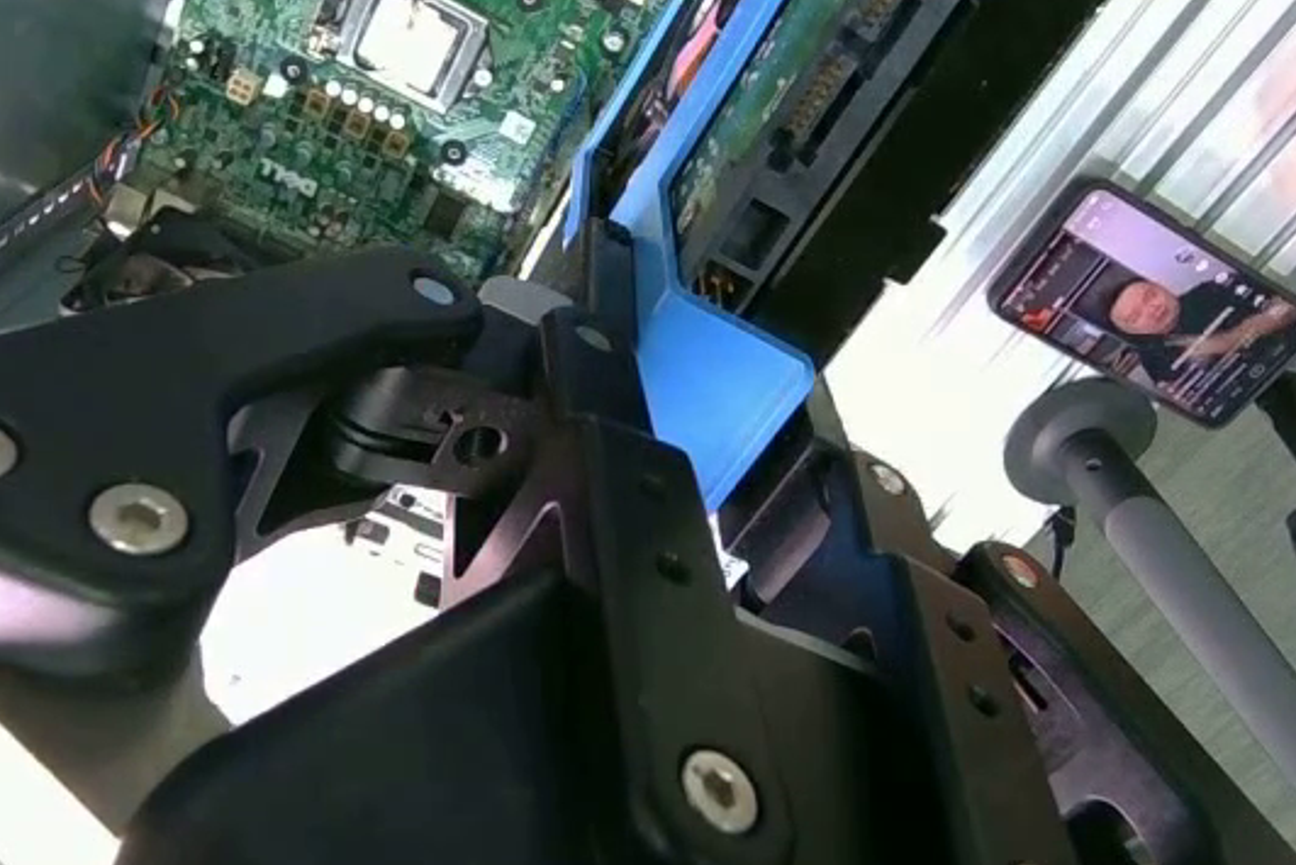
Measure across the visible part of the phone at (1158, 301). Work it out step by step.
Physical size ≈ 8.0 cm
Edge pixels: (1113, 375), (1200, 235)
Apparent size = √((1200 − 1113)² + (375 − 235)²) = 165 px
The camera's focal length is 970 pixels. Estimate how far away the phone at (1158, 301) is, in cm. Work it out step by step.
Distance = focal length × physical size / apparent size = 970 × 8.0 / 165 = 47.0 cm
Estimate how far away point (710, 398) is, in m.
0.129
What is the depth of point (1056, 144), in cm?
44.3
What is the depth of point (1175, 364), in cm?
49.0
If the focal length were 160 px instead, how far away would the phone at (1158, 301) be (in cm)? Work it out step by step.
Distance = focal length × physical size / apparent size = 160 × 8.0 / 165 = 7.8 cm
